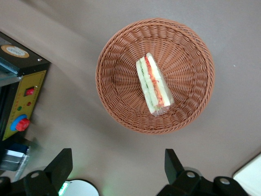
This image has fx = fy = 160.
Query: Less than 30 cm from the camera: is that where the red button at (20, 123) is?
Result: No
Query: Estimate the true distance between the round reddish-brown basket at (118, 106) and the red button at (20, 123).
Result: 30.2 cm
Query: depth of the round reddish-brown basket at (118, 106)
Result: 46.1 cm
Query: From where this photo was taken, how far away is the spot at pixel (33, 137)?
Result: 59.2 cm
